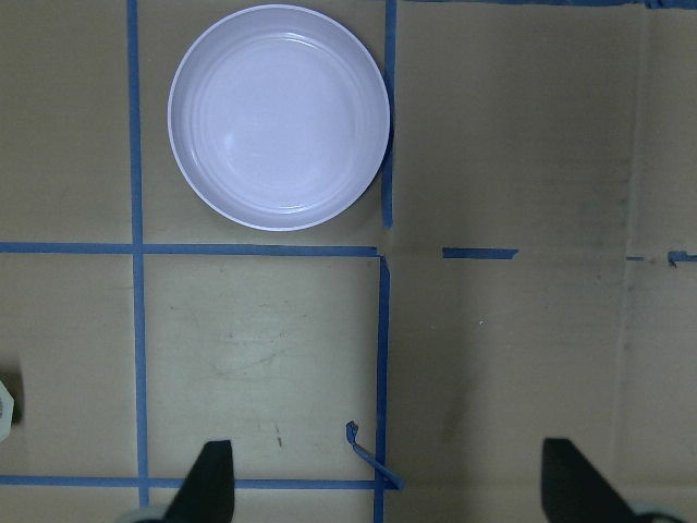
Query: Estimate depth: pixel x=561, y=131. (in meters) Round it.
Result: 0.48 meters
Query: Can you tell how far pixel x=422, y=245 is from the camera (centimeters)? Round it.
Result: 49 centimeters
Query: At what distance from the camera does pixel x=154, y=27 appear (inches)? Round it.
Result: 18 inches
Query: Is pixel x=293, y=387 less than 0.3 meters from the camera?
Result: no
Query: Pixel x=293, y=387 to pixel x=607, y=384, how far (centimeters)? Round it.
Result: 32 centimeters
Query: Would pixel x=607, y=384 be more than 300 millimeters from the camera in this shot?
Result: yes
